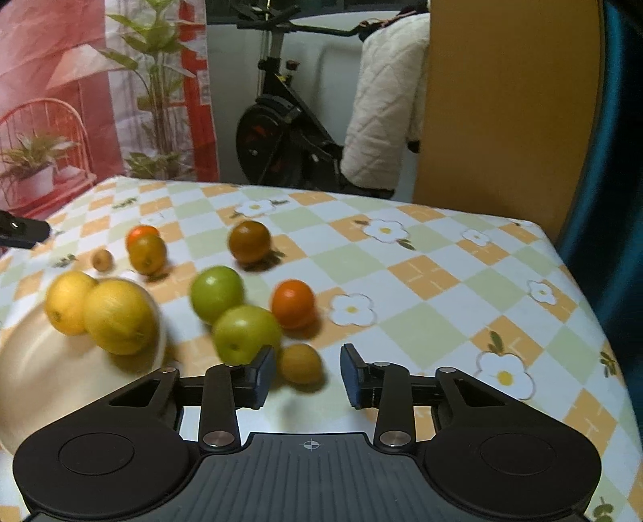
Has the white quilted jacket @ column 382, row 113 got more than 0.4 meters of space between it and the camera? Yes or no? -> Yes
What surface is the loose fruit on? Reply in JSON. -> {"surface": "table with a checked floral tablecloth"}
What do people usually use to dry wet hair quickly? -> A hair dryer
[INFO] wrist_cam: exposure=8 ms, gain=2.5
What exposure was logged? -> The logged exposure was 8 ms.
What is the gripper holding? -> Nothing, it's empty
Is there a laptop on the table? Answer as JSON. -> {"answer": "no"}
